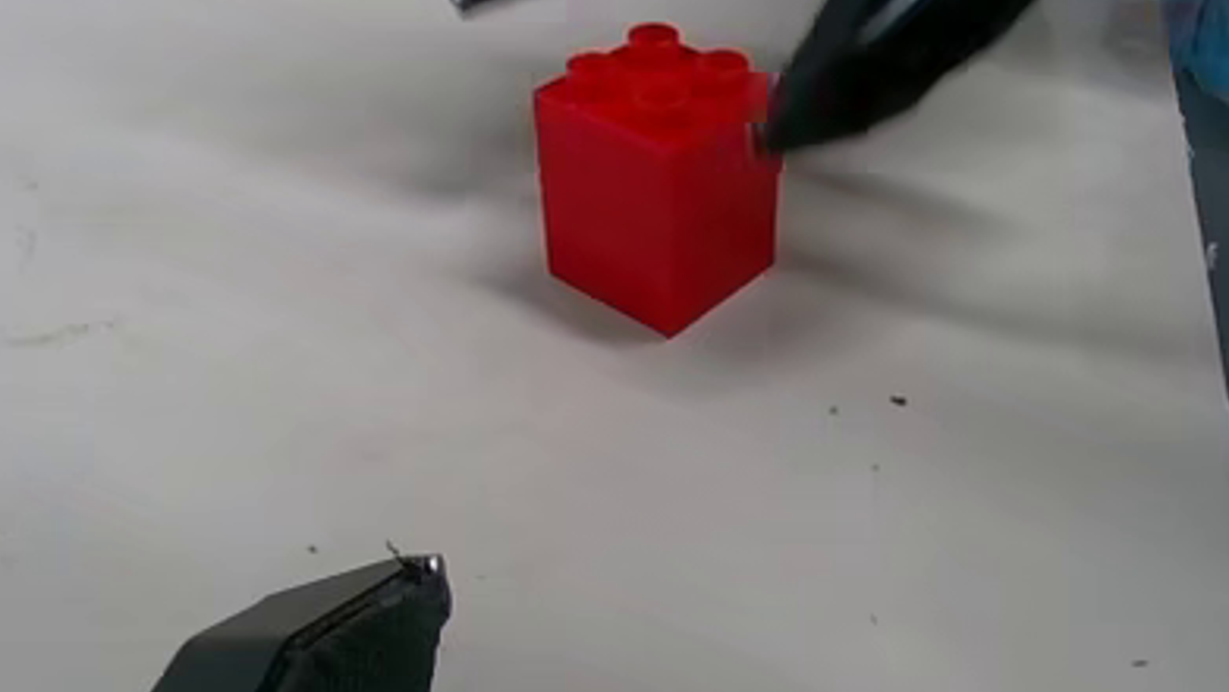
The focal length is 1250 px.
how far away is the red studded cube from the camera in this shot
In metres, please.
about 0.203 m
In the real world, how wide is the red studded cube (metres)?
about 0.042 m
